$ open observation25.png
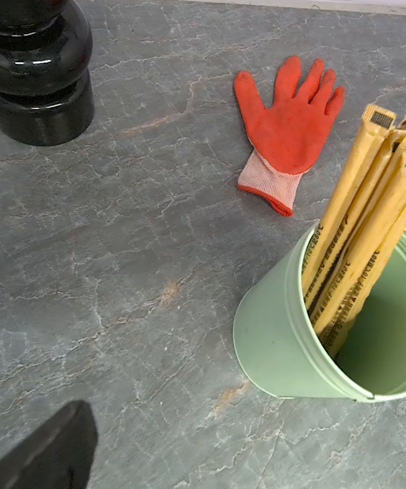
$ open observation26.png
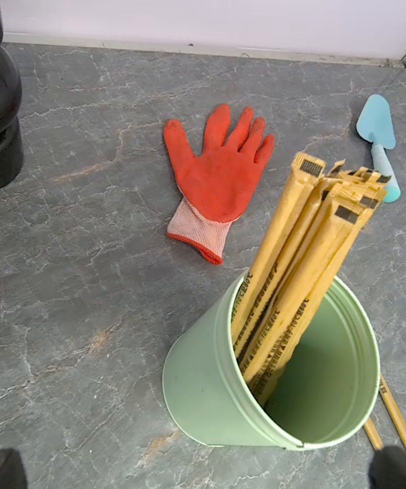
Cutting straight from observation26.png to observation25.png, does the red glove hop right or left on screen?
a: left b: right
b
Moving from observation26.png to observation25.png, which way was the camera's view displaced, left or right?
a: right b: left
b
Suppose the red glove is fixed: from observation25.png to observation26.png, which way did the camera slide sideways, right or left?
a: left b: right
b
